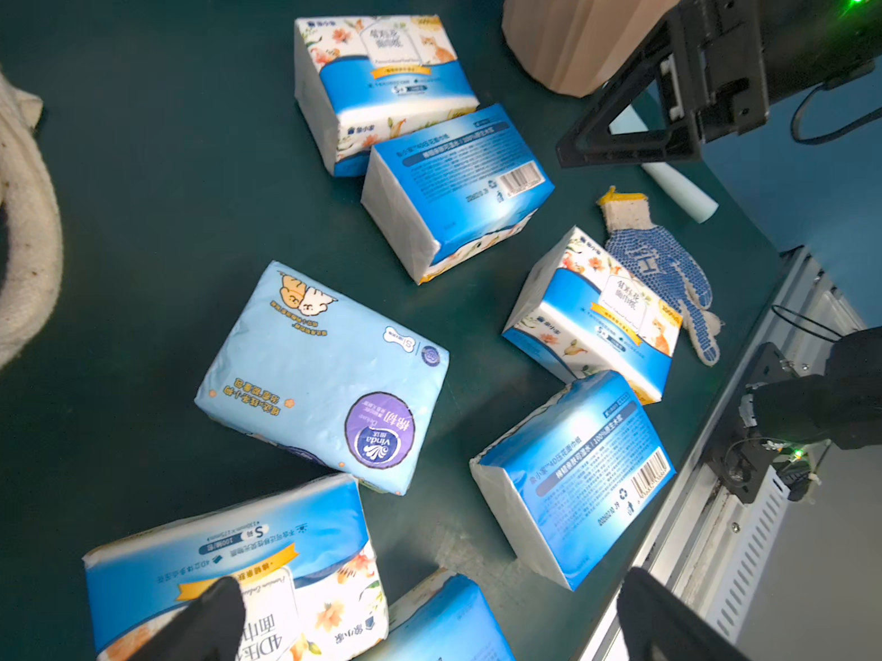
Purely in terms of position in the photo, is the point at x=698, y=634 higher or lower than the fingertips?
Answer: lower
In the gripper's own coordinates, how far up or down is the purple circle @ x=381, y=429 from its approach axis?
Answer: down by 2.2 in
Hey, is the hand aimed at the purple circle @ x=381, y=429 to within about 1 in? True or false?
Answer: false
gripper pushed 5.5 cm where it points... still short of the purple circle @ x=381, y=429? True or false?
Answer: true
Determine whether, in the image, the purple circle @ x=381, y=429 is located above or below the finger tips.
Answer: above
